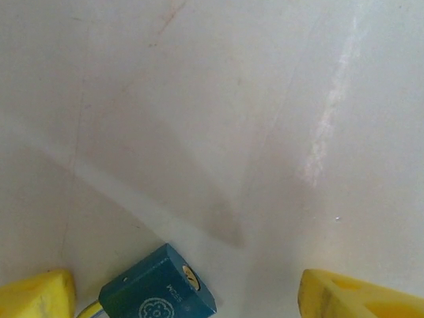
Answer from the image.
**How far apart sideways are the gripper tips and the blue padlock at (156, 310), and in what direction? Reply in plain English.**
I'd say 0.8 cm to the left.

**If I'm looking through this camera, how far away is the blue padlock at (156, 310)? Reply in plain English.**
The depth is 8.5 cm.

